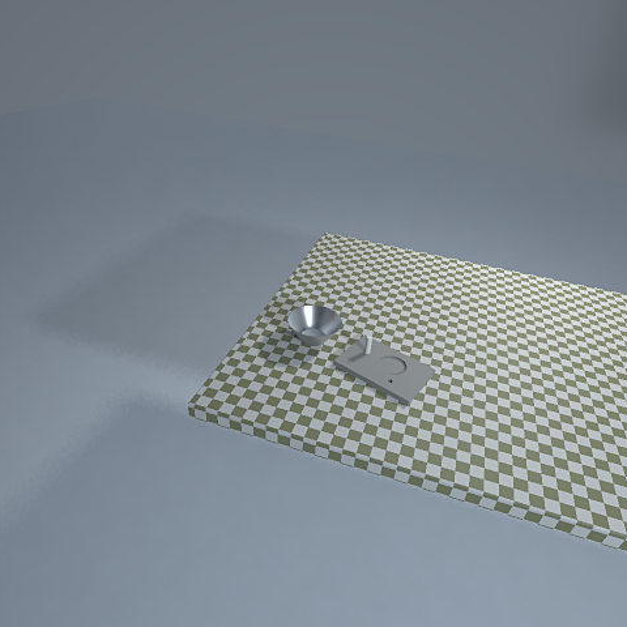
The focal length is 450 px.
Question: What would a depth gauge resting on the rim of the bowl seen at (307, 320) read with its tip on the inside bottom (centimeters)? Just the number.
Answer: 4

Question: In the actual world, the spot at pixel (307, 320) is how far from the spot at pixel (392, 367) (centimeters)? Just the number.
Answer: 18

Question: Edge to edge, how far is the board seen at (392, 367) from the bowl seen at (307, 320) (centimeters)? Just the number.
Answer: 3

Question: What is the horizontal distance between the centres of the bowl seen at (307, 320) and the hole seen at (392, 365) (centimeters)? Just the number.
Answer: 15

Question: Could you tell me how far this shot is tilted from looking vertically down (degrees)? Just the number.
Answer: 56

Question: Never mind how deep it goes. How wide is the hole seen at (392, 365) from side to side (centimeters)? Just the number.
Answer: 5

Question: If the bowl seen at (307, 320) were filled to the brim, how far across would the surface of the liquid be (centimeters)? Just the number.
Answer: 9

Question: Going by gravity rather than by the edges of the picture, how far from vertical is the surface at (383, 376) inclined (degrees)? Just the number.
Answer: 86

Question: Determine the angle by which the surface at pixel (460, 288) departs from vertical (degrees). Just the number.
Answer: 90

